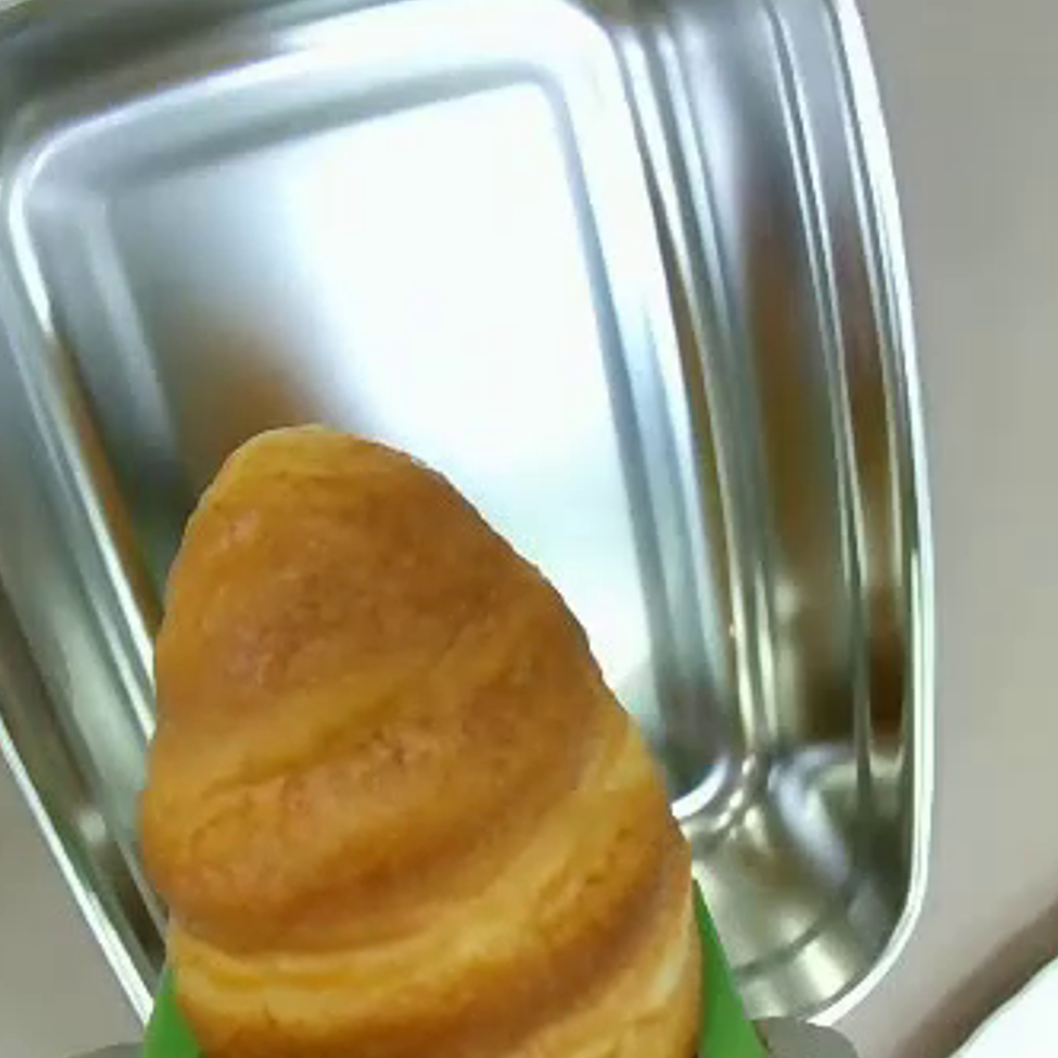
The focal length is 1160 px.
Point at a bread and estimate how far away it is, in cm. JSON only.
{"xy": [412, 846], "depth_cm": 9.6}
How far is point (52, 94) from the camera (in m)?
0.154
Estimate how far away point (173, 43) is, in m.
0.152
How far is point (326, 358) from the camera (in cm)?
17.9
